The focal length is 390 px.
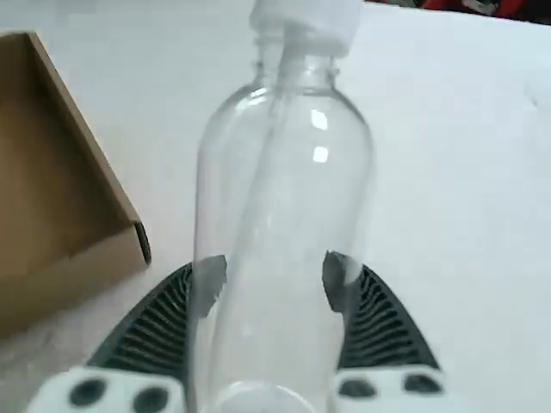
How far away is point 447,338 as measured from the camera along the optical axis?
0.765ft

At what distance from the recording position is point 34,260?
0.716ft

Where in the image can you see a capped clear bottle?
[284, 190]

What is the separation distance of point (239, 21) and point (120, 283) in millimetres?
284

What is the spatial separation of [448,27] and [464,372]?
1.246 ft

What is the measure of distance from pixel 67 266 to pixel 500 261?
268 millimetres

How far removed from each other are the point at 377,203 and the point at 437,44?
0.786 feet

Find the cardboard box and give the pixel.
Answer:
[51, 215]

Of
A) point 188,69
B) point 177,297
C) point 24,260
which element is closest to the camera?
point 177,297

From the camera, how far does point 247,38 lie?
0.37 meters

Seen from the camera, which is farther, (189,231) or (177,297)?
(189,231)

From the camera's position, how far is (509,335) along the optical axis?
0.24m

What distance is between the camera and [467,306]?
0.25 meters

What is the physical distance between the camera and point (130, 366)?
8.1cm

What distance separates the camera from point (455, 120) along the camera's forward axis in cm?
35.1

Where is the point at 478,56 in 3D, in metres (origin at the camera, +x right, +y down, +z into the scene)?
(0.210, -0.162, 0.418)

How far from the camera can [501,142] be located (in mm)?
346

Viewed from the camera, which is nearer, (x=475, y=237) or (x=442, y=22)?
(x=475, y=237)

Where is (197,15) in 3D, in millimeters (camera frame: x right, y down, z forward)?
(-83, -187, 381)
